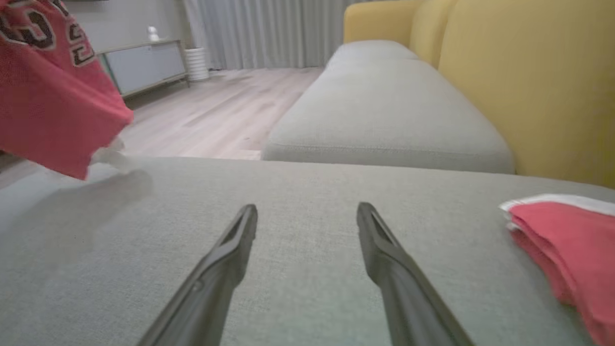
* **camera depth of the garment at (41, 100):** 27.8 centimeters
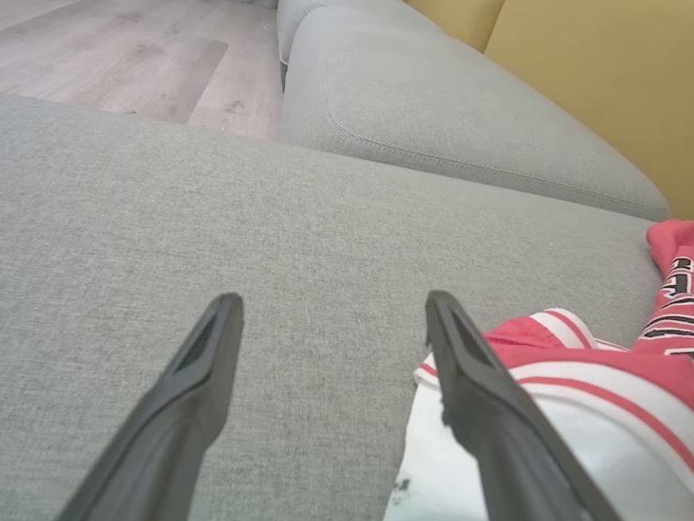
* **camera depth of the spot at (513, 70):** 133.7 centimeters
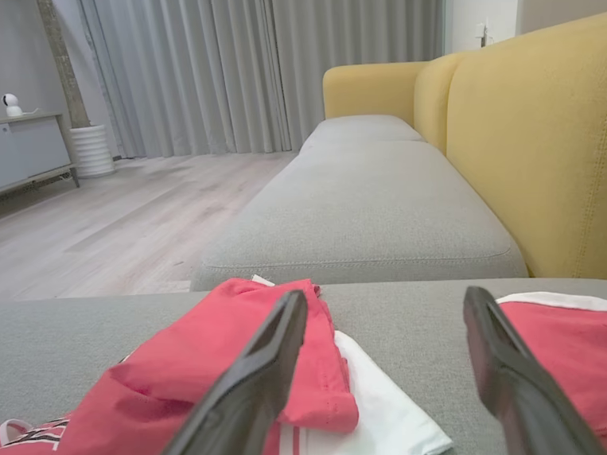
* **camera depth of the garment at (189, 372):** 23.1 centimeters
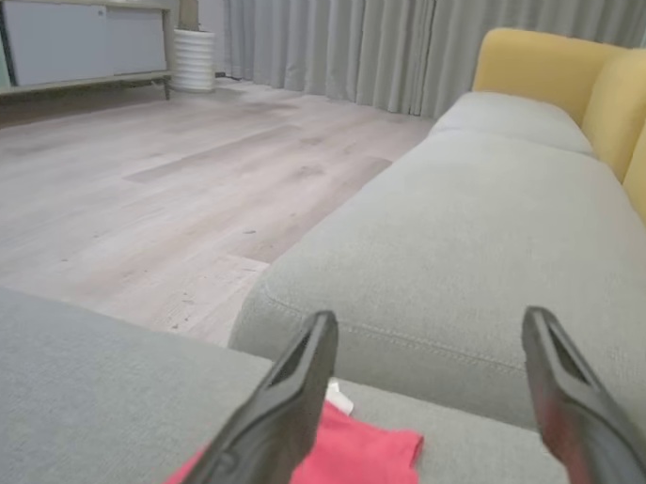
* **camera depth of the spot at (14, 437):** 28.4 centimeters
